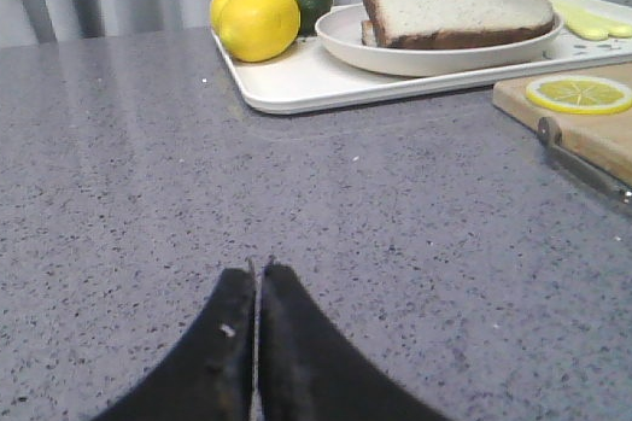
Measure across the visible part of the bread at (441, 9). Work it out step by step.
Physical size: about 14.3 cm
Opposite edges: (366, 9), (551, 9)
Size in pixels = 551 - 366 = 185 px
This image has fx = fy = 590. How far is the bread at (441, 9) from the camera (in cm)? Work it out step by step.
Depth = focal length * physical size / size in pixels = 590 * 14.3 / 185 = 45.6 cm
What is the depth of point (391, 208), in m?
0.289
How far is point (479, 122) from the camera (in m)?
0.380
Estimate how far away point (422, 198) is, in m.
0.295
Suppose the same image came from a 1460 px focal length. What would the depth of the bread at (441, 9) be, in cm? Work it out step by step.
Depth = focal length * physical size / size in pixels = 1460 * 14.3 / 185 = 112.9 cm
